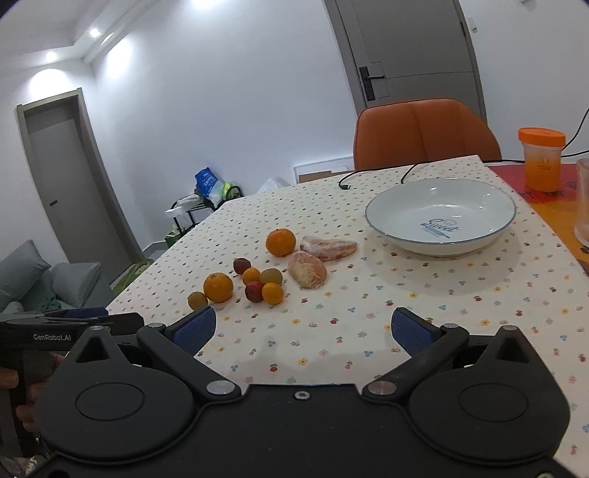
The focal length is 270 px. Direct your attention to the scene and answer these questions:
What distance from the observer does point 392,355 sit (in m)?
0.20

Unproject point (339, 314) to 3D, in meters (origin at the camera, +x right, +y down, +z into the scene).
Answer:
(0.036, 0.069, 0.262)

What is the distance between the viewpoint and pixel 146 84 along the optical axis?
183.3 centimetres

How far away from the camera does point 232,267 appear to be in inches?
16.14

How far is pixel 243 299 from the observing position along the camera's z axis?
0.33m

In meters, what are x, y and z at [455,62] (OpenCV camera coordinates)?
(0.977, -1.157, 1.274)

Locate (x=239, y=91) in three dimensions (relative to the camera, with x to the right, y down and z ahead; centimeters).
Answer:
(-46.0, -110.7, 174.4)

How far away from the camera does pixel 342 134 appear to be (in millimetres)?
1751

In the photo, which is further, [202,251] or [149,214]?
[149,214]

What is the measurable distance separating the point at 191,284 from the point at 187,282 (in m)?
0.02

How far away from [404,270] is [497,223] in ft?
0.47

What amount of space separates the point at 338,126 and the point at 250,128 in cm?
64.6

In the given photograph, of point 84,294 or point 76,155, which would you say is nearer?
point 84,294

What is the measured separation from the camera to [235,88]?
68.59 inches

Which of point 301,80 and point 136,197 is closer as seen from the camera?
point 301,80

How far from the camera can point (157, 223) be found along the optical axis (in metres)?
2.59

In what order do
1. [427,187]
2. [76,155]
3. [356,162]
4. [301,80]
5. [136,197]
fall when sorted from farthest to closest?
1. [136,197]
2. [76,155]
3. [301,80]
4. [356,162]
5. [427,187]

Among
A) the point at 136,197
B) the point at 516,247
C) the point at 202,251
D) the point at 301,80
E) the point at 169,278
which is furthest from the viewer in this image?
the point at 136,197

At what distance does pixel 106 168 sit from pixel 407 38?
2.86 m

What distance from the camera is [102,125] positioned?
209.8 centimetres

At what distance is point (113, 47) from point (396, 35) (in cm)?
253.3

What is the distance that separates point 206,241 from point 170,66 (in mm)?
2073

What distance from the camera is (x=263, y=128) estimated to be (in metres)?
1.86
